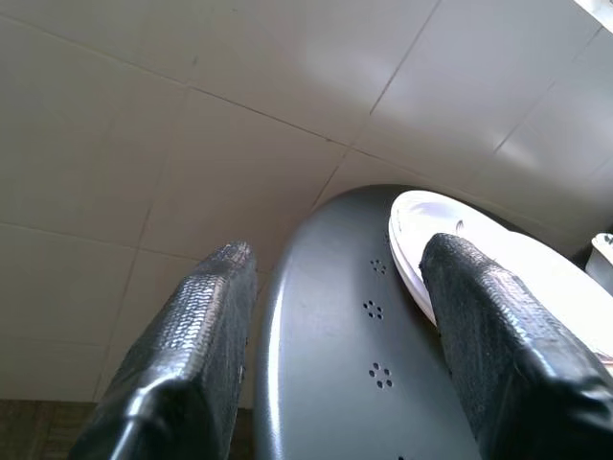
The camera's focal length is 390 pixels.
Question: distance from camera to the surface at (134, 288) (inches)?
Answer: 22.9

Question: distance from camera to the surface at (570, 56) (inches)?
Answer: 18.5

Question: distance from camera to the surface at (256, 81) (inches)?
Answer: 16.3

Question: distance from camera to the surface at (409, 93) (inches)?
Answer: 18.0

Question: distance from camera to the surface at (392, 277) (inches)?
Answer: 12.4

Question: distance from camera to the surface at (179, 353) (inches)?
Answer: 2.3

